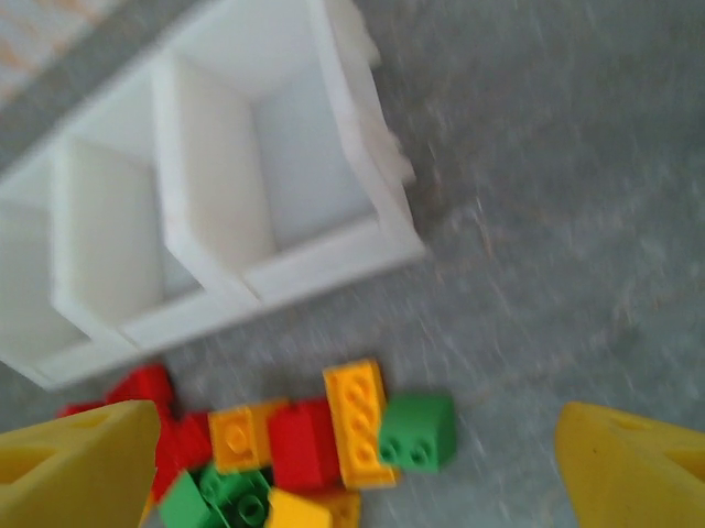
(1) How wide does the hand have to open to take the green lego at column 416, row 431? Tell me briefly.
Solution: Around 1.5 inches across.
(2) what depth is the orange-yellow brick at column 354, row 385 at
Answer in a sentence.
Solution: It's 9.5 inches away.
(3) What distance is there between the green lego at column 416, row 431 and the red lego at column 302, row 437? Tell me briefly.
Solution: Best guess: 2.6 inches.
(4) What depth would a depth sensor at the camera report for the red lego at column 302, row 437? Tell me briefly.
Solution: Somewhere near 9.2 inches.
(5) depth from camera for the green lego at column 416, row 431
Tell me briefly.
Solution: About 8.3 inches from the camera.
